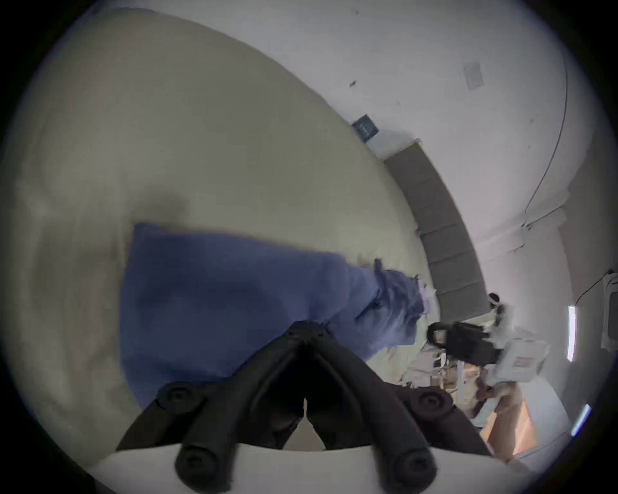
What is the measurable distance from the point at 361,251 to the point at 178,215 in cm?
29.2

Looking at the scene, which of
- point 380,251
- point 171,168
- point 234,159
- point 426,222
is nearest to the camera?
point 171,168

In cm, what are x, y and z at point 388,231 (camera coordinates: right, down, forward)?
(23.7, -5.1, 51.8)

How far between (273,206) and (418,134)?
1.38 metres

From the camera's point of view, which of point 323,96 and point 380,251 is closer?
point 380,251

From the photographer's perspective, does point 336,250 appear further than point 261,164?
Yes

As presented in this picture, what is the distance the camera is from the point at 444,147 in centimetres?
108.6

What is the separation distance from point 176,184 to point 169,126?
0.252ft

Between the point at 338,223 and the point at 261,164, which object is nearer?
the point at 261,164

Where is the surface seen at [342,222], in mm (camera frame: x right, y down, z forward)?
(57, -44, 314)

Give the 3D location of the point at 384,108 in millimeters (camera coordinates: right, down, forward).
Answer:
(455, -841, 832)

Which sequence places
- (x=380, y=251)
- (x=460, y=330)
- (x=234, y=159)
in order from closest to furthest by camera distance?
1. (x=234, y=159)
2. (x=460, y=330)
3. (x=380, y=251)

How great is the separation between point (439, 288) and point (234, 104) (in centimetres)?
101.2

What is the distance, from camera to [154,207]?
0.10m

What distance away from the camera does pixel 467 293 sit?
64.4 cm

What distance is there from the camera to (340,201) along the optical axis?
0.34m

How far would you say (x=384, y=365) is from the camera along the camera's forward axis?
11.14 inches

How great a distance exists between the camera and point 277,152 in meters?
0.24

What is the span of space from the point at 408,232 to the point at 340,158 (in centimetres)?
48.6

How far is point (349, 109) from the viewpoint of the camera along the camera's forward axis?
845 mm

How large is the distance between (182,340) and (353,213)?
1.162ft

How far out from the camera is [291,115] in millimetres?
337

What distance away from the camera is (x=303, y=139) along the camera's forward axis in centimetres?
32.6
